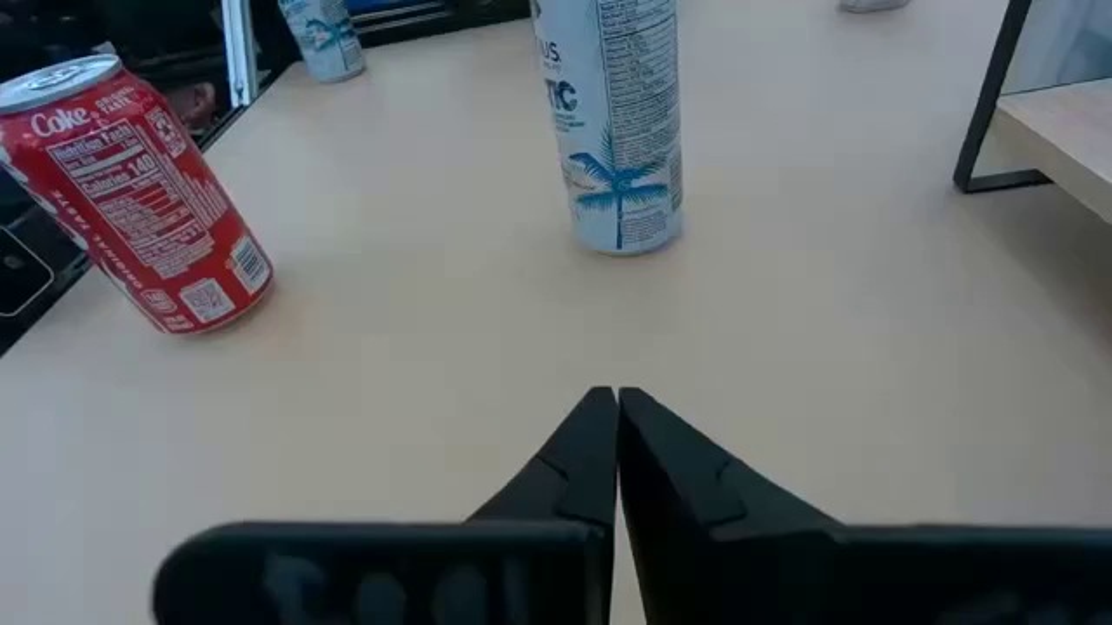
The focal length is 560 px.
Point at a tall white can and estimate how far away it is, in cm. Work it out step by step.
Location: (619, 120)
Opposite edges: (555, 128), (680, 124)
Size in the image = sqrt((680 - 555)**2 + (128 - 124)**2) = 125 px
Real size ~ 5.5 cm
Distance = focal length * real size / size in the image = 560 * 5.5 / 125 = 24.6 cm
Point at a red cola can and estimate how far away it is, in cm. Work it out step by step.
Location: (148, 191)
Opposite edges: (77, 242), (190, 136)
Size in the image = sqrt((190 - 77)**2 + (242 - 136)**2) = 155 px
Real size ~ 6.6 cm
Distance = focal length * real size / size in the image = 560 * 6.6 / 155 = 23.8 cm
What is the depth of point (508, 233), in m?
0.313
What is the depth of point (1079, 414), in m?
0.181
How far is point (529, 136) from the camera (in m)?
0.397
